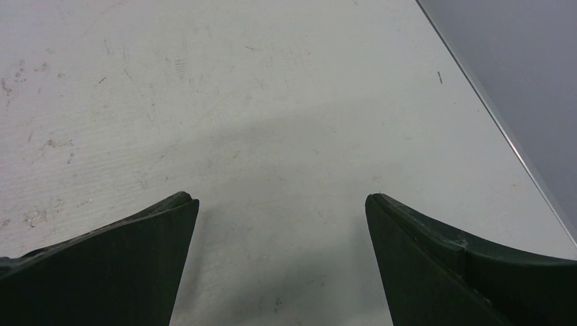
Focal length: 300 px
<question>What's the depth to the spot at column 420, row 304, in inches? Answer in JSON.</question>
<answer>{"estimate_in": 3.6}</answer>
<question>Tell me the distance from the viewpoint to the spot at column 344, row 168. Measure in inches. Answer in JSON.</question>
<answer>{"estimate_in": 8.1}</answer>
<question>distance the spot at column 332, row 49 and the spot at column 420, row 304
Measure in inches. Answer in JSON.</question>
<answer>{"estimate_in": 8.3}</answer>
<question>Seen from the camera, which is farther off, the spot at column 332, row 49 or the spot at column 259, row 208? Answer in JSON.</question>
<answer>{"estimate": "spot at column 332, row 49"}</answer>
